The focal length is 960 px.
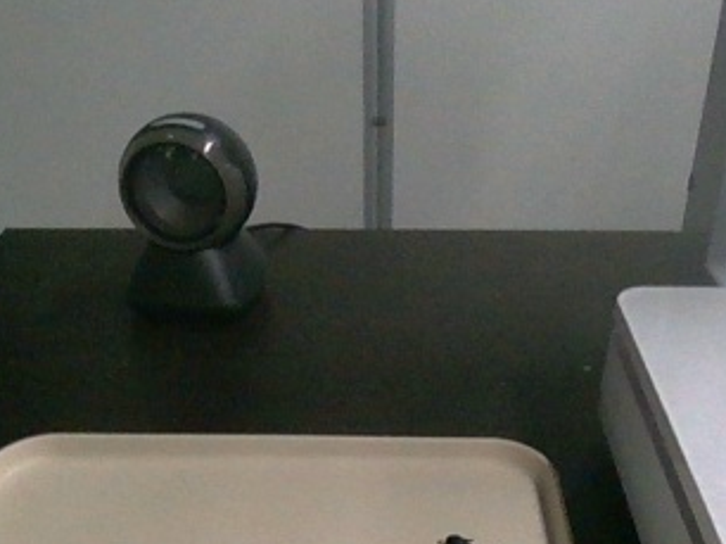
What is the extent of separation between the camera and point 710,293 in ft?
1.636

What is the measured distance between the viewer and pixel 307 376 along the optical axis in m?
0.598

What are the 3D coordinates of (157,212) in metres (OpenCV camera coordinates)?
(-0.139, -0.039, 0.661)

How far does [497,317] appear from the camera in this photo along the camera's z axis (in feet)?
2.179

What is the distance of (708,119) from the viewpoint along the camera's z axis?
0.598 m

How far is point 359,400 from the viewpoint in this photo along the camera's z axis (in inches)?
22.43

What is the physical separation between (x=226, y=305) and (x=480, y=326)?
175mm

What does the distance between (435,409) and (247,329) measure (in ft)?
0.528

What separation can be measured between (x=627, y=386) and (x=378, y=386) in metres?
0.172

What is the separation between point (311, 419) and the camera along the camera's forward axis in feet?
1.813

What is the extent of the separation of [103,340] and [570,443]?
0.317 m

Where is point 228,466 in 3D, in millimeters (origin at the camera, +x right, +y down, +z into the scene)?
(-73, 106, 514)

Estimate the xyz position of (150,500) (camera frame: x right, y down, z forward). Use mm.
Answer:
(-110, 119, 489)

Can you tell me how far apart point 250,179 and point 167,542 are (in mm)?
276

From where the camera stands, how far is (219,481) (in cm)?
50.3

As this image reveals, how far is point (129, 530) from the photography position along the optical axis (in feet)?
1.530

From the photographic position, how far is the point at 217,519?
0.473m
